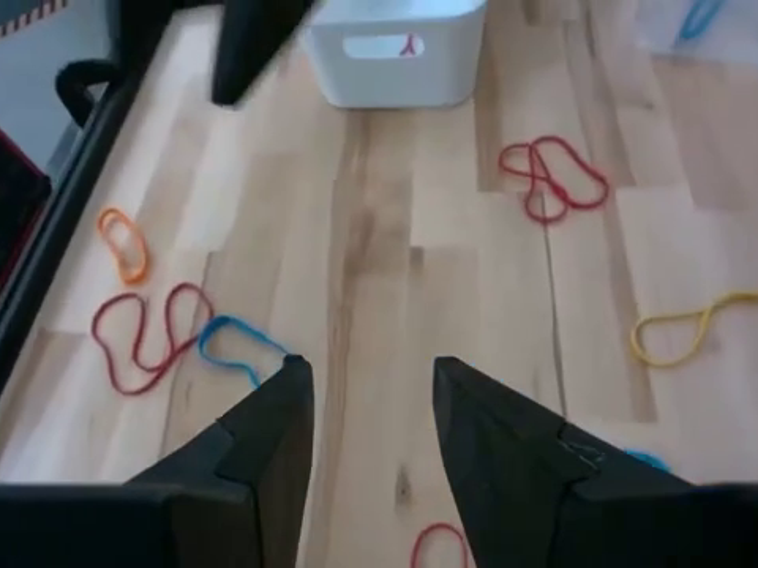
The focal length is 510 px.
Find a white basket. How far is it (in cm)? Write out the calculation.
Pixel: (395, 48)
Endpoints: (310, 54), (479, 54)
Size in the image = 479 - 310 = 169 px
Physical size: about 12.3 cm
Distance = focal length * physical size / size in the image = 510 * 12.3 / 169 = 37.1 cm
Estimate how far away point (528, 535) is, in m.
0.07
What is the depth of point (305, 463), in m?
0.09
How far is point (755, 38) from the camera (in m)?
0.37
